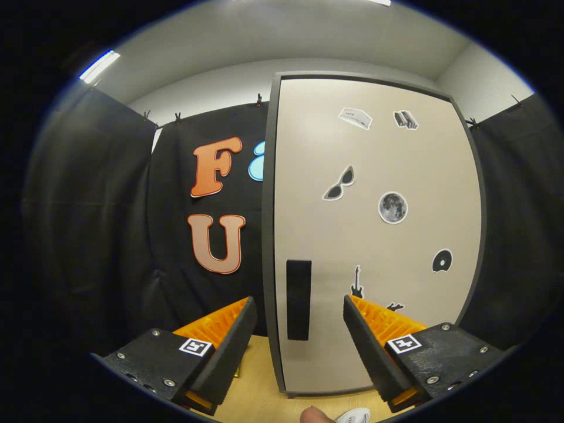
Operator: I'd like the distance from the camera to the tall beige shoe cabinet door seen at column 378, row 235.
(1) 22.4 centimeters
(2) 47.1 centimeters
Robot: 1
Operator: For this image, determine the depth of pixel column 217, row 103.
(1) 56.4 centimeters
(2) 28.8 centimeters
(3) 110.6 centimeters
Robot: 3
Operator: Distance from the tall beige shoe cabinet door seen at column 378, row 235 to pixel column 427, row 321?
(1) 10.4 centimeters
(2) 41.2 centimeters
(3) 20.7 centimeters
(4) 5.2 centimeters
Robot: 3
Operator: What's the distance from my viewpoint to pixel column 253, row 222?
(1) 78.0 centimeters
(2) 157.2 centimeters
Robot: 1
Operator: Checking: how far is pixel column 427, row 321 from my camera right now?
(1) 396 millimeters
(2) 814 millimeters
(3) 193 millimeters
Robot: 3
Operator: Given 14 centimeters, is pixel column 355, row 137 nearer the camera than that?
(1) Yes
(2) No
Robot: 2
